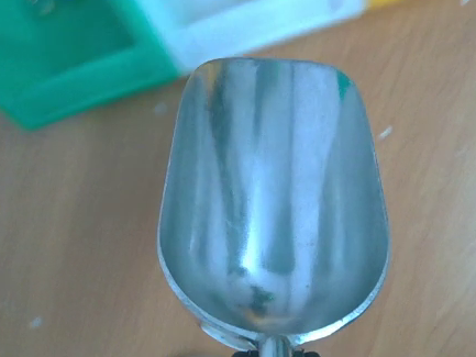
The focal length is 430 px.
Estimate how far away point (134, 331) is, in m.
0.338
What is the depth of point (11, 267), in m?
0.351
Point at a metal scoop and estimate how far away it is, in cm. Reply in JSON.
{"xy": [274, 245], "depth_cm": 11.5}
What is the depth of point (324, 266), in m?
0.112
